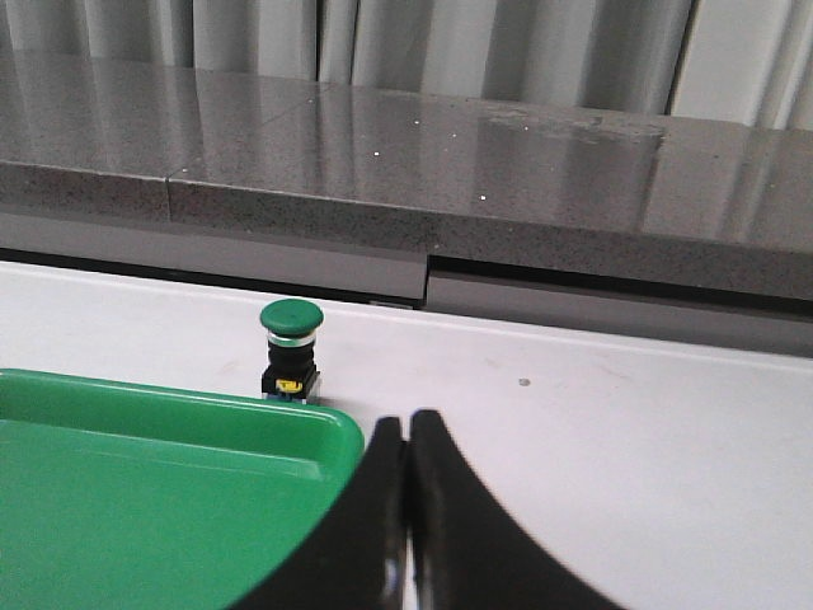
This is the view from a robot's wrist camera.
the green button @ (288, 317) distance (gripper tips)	27.0 cm
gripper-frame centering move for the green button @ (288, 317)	left: 7.3 cm, down: 7.6 cm
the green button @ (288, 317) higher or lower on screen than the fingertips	higher
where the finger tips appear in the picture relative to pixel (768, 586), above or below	above
